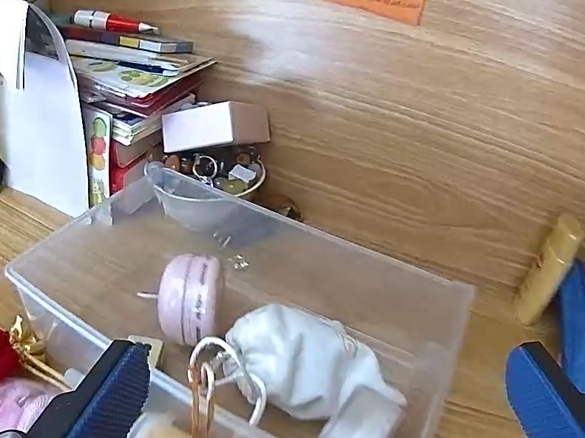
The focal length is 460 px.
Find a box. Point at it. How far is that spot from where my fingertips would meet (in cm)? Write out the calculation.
Where the fingertips would meet: at (328, 348), depth ≈ 12.9 cm
Box: at (219, 124), depth ≈ 35.8 cm
Forward = object depth - fingertip depth = 35.8 - 12.9 = 22.9 cm
Right of the fingertips ≈ -8.7 cm
Down from the fingertips ≈ -11.6 cm
Total distance = sqrt(forward^2 + right^2 + down^2) = sqrt(22.9^2 + (-8.7)^2 + (-11.6)^2) = 27.1 cm
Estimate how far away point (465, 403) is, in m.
0.301
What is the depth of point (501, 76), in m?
0.336
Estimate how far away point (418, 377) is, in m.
0.291
